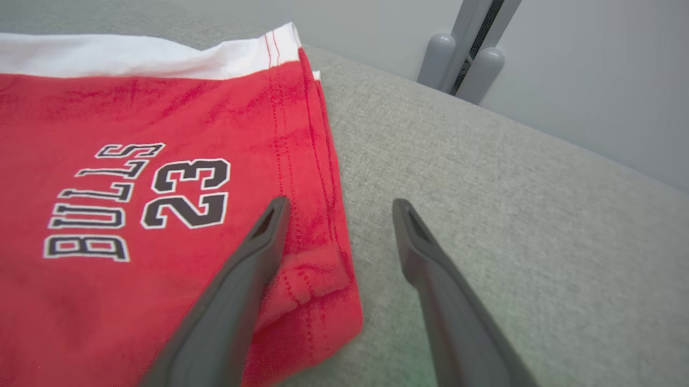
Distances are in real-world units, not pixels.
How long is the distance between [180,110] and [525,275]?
220 mm

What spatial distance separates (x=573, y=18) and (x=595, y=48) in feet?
0.151

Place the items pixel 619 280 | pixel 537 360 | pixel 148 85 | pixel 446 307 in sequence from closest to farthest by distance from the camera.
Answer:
pixel 446 307 < pixel 537 360 < pixel 619 280 < pixel 148 85

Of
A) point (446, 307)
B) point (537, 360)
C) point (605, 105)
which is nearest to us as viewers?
point (446, 307)

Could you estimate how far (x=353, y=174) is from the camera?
0.493ft

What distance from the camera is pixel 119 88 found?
165 millimetres

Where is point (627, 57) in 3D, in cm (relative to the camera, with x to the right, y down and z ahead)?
(32.3, -15.0, 27.8)

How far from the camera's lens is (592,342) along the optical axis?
11.8cm

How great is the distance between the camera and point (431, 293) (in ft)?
0.234

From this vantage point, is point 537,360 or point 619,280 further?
point 619,280

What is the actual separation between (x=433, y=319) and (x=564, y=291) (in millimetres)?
110

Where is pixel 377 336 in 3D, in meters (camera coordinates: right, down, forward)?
(0.015, 0.062, 0.110)

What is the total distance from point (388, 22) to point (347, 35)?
0.070 metres

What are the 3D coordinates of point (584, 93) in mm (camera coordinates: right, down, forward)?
(314, -125, 329)

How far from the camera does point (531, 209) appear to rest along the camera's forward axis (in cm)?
15.2

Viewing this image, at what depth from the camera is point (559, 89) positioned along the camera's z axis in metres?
0.340

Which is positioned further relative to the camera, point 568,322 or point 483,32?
point 483,32

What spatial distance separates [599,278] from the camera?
0.136 metres

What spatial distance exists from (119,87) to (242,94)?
0.082m

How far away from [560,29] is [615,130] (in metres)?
0.171

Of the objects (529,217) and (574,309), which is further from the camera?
(529,217)

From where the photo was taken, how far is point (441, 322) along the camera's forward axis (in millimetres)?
65

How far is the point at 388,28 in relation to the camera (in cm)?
37.6
